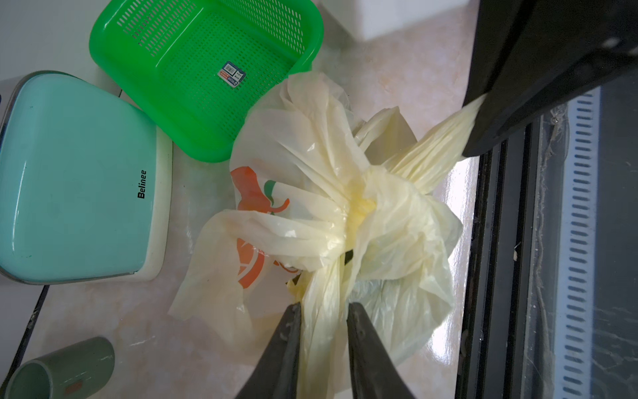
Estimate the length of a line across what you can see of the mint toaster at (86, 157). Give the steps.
Real size ~ 24.6 cm
Endpoints: (86, 82), (86, 282)
Apparent size = 282 - 82 = 200 px
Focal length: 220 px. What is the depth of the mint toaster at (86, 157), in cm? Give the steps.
Depth = focal length * real size / apparent size = 220 * 24.6 / 200 = 27.1 cm
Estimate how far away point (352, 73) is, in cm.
39.1
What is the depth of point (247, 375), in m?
0.330
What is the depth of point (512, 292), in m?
0.299
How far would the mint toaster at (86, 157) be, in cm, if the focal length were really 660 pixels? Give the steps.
Depth = focal length * real size / apparent size = 660 * 24.6 / 200 = 81.2 cm
